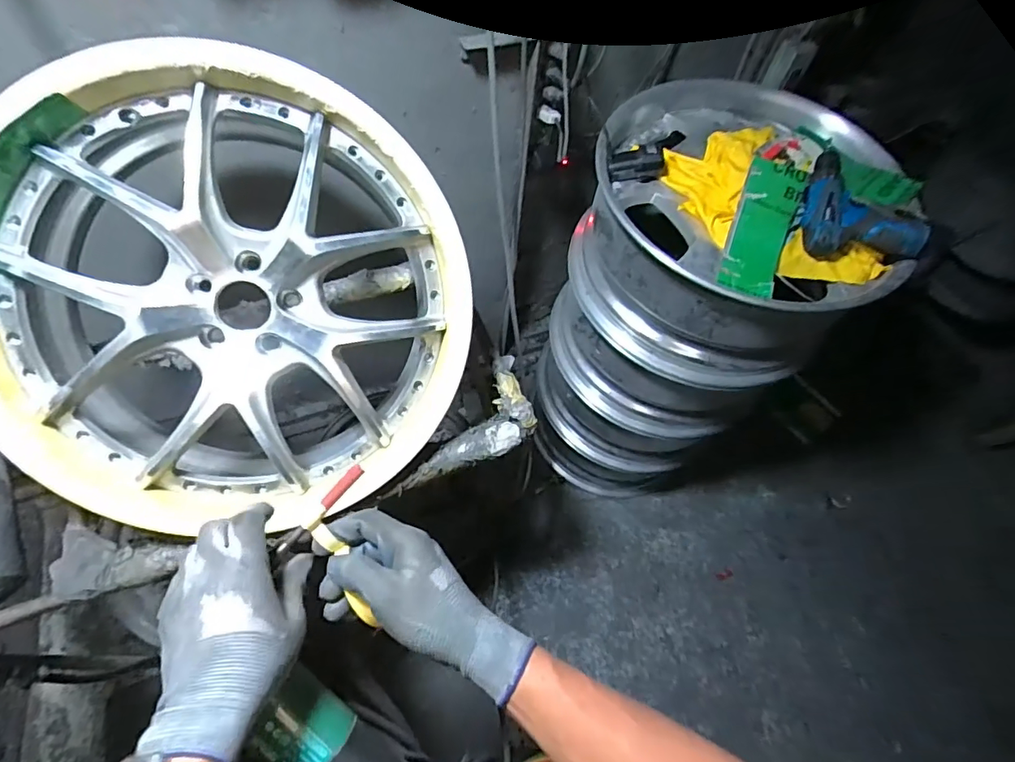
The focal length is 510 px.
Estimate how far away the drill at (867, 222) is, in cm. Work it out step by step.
Edge pixels: (799, 226), (935, 227)
Real size ≈ 21.0 cm
Size in the image = √((935 - 799)² + (227 - 226)²) = 136 px
Depth = focal length · real size / size in the image = 510 · 21.0 / 136 = 78.8 cm
